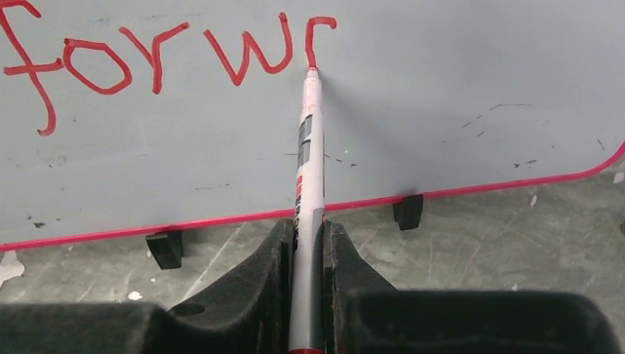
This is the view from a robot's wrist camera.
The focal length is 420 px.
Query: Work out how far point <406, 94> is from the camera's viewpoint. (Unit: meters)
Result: About 0.208 meters from the camera.
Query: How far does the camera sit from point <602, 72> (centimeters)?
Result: 21.4 centimeters, roughly.
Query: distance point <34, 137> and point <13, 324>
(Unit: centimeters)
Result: Roughly 19.8 centimeters.
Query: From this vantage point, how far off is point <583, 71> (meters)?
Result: 0.212 meters or so.
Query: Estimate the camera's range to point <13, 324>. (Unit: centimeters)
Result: Approximately 3.5 centimeters.
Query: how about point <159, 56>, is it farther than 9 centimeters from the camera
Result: Yes.
